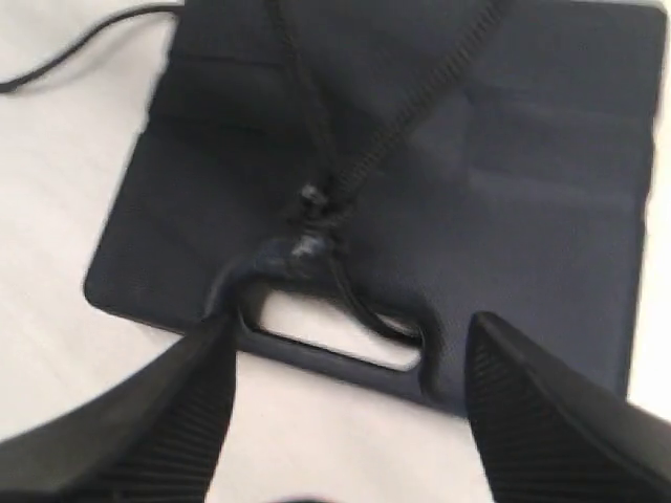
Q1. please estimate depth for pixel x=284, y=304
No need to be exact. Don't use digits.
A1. Thirty centimetres.

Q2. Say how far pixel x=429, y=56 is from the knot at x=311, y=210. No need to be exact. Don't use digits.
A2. Ten centimetres.

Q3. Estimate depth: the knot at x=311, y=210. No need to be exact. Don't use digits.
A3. Twenty-four centimetres.

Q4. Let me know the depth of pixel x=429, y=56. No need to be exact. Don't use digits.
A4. Twenty-seven centimetres.

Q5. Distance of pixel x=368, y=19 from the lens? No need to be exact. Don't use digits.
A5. Twenty-eight centimetres.

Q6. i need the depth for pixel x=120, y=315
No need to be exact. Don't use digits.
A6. Twenty-six centimetres.

